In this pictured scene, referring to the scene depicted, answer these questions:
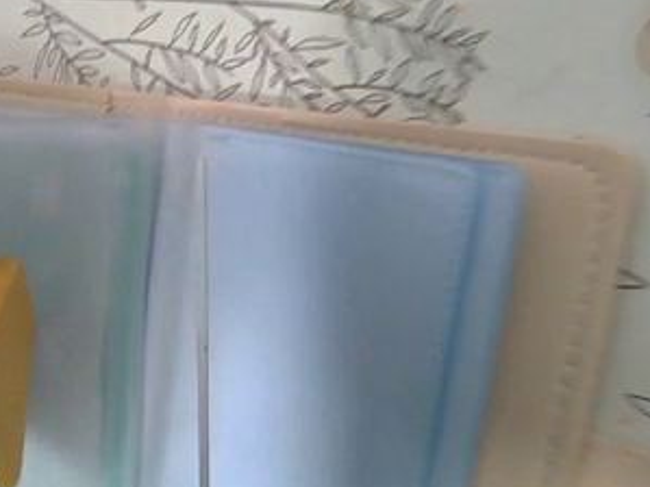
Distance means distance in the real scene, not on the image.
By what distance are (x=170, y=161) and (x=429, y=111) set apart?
0.055m

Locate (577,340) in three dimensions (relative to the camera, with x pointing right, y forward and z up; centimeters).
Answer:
(3.7, 13.2, -1.4)

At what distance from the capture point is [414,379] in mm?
144

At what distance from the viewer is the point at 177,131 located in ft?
0.555

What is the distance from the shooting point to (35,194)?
0.190 m

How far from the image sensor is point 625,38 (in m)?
0.129

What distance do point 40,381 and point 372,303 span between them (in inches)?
3.41

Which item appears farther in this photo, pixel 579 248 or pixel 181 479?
pixel 181 479

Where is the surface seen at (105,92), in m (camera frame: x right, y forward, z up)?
(-0.047, 0.179, 0.032)

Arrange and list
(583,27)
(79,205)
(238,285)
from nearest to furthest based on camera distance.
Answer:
(583,27) → (238,285) → (79,205)

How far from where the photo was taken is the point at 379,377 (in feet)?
0.480

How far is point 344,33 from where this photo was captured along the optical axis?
15.1 centimetres

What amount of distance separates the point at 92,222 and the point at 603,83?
0.105 metres

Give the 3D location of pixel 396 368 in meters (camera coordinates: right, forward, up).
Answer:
(0.011, 0.145, -0.021)

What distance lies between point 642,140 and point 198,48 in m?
0.082

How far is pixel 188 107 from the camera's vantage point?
168mm

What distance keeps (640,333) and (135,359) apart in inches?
3.73

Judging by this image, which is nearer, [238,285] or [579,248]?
[579,248]

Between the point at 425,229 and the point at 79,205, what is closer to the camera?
the point at 425,229

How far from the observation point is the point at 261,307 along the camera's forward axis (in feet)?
0.515

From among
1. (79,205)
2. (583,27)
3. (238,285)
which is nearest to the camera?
(583,27)

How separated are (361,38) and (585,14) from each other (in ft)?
0.119

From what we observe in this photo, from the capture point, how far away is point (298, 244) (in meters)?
0.154
